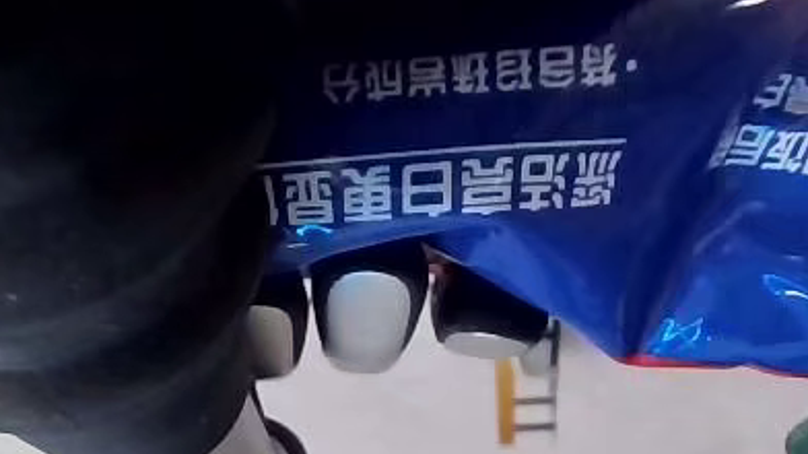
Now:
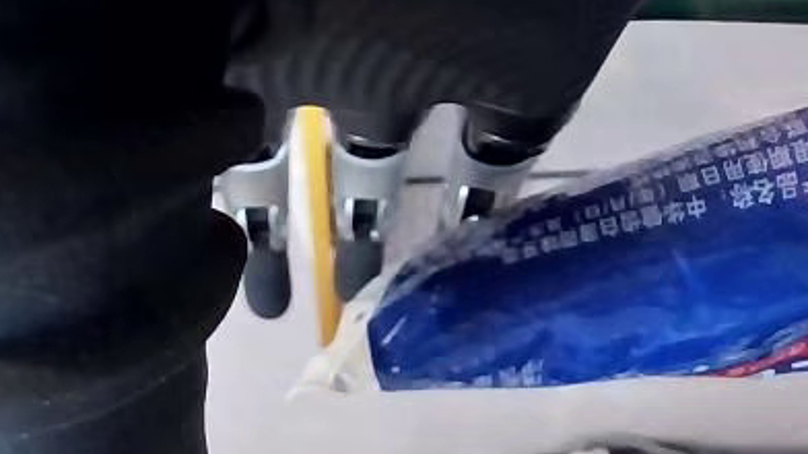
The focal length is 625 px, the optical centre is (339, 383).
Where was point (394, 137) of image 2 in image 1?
moved
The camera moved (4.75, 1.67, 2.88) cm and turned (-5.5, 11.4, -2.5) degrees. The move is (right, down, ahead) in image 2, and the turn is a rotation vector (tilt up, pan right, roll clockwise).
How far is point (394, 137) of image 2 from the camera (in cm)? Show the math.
Same point in image 1: it moved, so can't triangulate
Depth ≈ 11.5 cm
